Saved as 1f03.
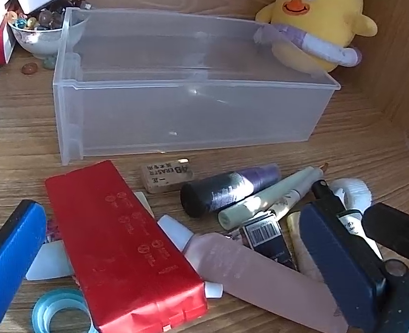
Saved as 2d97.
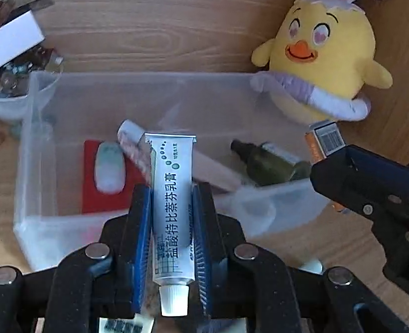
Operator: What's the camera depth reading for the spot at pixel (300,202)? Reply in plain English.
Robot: Around 0.235 m.
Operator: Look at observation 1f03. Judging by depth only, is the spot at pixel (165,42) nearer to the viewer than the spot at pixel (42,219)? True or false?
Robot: false
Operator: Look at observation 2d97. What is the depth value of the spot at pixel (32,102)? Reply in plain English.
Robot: Somewhere near 0.200 m.
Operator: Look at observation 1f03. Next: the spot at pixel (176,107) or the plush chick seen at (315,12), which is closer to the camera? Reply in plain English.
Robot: The spot at pixel (176,107), it seems.
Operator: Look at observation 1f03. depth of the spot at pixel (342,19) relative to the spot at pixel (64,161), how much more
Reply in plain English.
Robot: The spot at pixel (342,19) is 0.144 m farther back.
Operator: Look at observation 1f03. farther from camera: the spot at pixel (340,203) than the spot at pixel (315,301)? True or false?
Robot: true
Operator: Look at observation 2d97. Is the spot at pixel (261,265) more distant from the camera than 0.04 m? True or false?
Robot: true
